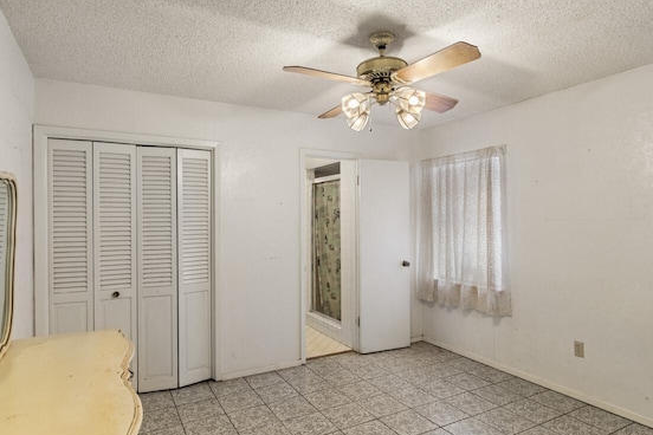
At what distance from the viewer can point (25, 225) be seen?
2.62 m

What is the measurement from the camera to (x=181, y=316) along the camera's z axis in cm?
329

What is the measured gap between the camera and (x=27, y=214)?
267 cm

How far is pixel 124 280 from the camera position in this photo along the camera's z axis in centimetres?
311

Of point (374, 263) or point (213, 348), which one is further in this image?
point (374, 263)

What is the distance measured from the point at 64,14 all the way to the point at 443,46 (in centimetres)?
201

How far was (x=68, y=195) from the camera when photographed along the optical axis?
9.57 feet

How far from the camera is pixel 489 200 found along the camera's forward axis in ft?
11.7

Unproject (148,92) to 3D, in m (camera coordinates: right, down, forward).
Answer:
(-1.40, -0.99, 3.14)

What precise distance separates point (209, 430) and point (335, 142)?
2.66 m

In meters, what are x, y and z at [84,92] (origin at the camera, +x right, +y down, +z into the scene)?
(-1.78, -0.92, 2.94)

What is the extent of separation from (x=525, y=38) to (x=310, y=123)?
2049 mm

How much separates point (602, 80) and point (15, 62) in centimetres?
377

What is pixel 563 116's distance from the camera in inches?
120

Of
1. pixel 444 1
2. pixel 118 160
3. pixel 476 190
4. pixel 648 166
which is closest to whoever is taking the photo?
pixel 444 1

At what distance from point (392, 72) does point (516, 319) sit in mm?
2481

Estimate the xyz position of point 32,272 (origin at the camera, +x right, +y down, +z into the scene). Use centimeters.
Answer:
(-203, 38, 277)

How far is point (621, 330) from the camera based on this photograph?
2.73m

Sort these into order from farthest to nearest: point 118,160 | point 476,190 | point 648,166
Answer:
1. point 476,190
2. point 118,160
3. point 648,166

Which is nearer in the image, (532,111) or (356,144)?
(532,111)

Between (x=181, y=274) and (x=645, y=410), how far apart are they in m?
3.45

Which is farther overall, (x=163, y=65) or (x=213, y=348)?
(x=213, y=348)

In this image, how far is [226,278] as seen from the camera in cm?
342
